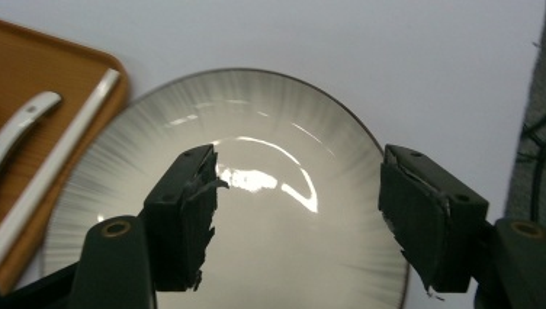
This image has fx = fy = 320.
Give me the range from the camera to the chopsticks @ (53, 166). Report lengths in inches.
I'd estimate 8.1 inches.
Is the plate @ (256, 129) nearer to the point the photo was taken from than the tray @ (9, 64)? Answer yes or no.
Yes
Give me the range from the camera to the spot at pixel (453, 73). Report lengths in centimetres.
Somewhere near 19.9 centimetres.
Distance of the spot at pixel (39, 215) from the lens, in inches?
It's 7.8 inches away.
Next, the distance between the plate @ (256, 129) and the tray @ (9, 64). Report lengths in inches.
Approximately 8.7 inches.
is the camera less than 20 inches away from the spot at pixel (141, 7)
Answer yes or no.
Yes
